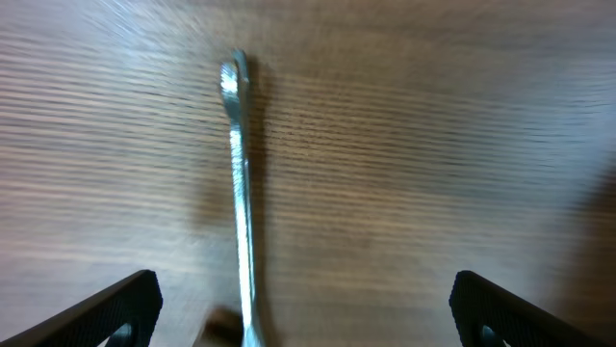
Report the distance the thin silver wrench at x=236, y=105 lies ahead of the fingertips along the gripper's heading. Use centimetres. About 1.8 centimetres.
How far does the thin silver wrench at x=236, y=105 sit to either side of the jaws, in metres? About 0.020 metres left, I think.
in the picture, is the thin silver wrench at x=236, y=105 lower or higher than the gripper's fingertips The thin silver wrench at x=236, y=105 is higher in the picture.
